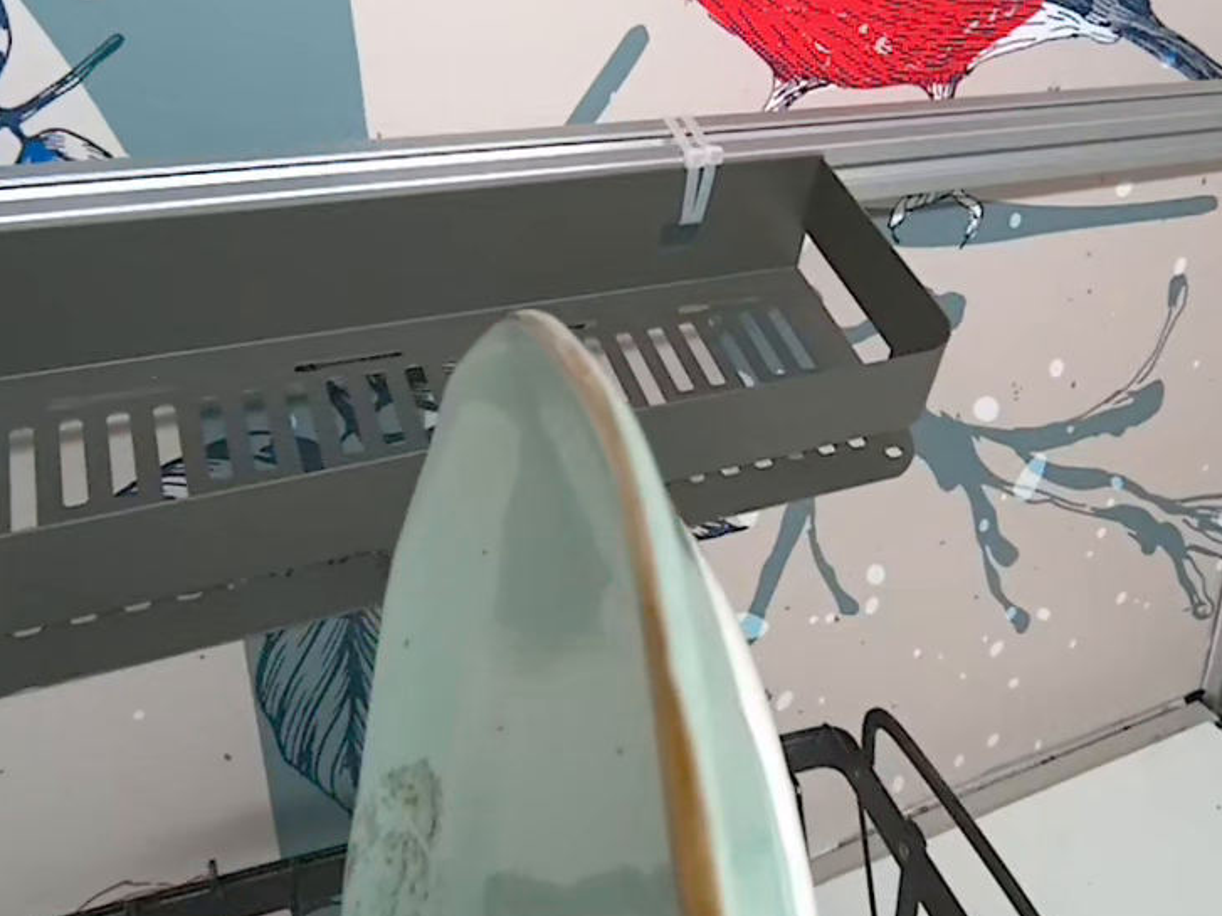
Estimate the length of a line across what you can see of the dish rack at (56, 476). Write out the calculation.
Physical span: about 13.6 cm
Edges: (151, 214), (255, 631)
Apparent span = sqrt((255 - 151)^2 + (631 - 214)^2) = 430 px
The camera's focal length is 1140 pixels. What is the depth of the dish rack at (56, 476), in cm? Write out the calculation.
Depth = focal length * physical span / apparent span = 1140 * 13.6 / 430 = 36.1 cm
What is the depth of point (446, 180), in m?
0.415
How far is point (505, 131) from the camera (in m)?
0.444
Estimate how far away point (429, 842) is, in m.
0.171
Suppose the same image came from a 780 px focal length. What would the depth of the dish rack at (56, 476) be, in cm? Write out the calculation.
Depth = focal length * physical span / apparent span = 780 * 13.6 / 430 = 24.7 cm
